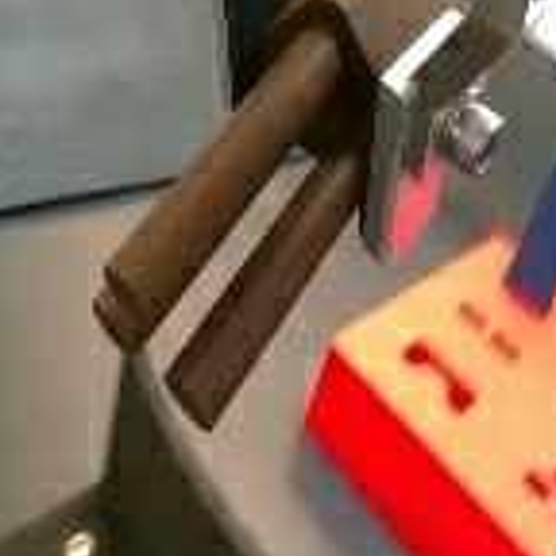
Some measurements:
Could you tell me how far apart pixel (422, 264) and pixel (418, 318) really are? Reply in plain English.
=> Roughly 6.5 in.
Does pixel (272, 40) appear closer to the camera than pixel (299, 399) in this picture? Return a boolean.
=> true
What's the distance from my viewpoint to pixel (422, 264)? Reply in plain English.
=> It's roughly 20.5 in from the lens.
